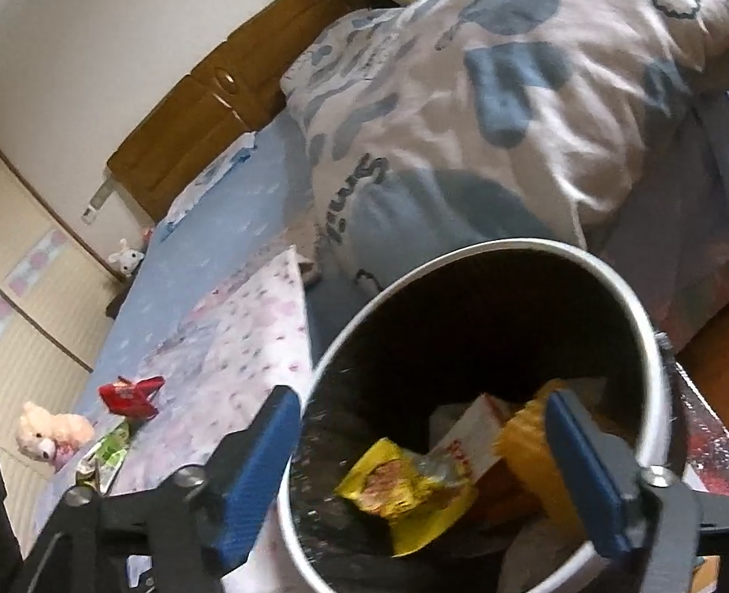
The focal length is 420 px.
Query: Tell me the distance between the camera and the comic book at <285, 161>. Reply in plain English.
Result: No comic book in view, so I can't say.
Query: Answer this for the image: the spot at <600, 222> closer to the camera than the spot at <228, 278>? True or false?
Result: True.
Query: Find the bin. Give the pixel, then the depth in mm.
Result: <634, 333>, 133 millimeters
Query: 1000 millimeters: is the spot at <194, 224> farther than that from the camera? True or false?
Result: True.
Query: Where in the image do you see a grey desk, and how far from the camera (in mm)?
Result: I don't see a grey desk.
